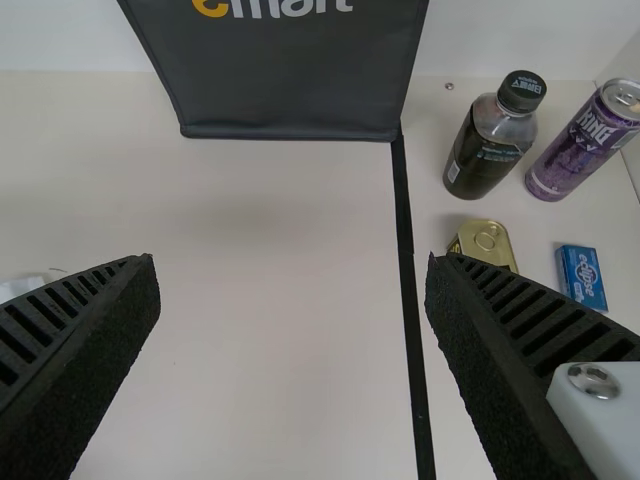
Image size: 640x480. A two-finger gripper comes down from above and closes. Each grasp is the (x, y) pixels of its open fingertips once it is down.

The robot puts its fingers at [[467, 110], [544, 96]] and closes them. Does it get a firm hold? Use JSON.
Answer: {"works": true}

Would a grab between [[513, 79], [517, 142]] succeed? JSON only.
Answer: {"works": true}

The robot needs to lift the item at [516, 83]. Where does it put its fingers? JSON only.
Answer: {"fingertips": [[478, 92], [539, 130]]}

